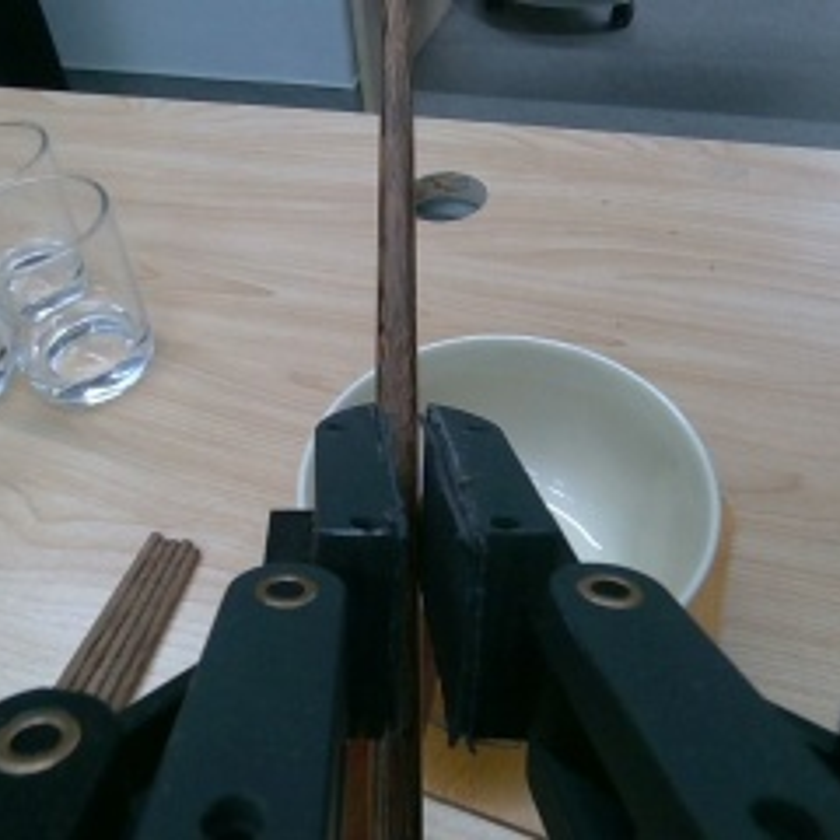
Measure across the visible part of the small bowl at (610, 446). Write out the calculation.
Actual size ≈ 10.3 cm
Edge pixels: (481, 337), (711, 562)
Size in the image = √((711 - 481)² + (562 - 337)²) = 322 px
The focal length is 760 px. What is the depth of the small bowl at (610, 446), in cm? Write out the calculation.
Depth = focal length · actual size / size in the image = 760 · 10.3 / 322 = 24.3 cm
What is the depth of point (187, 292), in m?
0.412
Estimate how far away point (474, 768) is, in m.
0.234
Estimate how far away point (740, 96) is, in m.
1.509
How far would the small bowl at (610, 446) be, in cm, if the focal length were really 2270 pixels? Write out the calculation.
Depth = focal length · actual size / size in the image = 2270 · 10.3 / 322 = 72.6 cm
